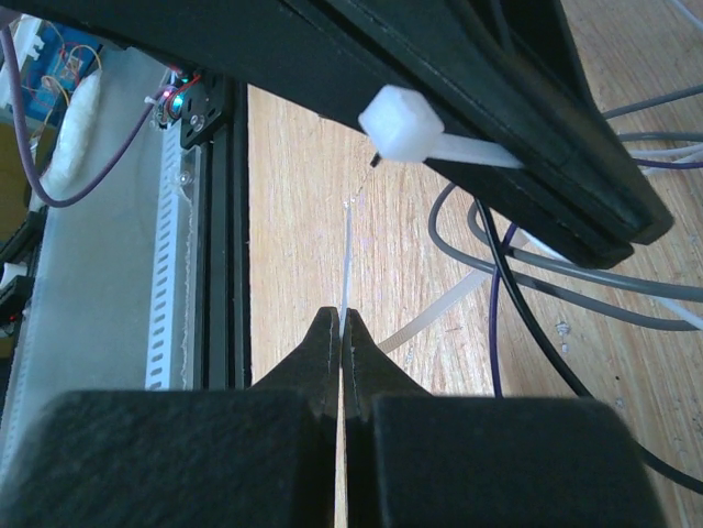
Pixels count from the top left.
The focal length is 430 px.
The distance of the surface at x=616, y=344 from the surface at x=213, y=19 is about 6.0 inches.
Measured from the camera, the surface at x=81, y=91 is 25.3 inches away.
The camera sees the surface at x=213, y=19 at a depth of 2.8 inches.
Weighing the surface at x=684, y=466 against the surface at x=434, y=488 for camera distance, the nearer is the surface at x=434, y=488.
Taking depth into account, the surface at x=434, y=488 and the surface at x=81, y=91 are 31.1 inches apart.
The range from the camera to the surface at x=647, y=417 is 5.4 inches.
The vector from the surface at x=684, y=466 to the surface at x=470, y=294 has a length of 3.6 inches.
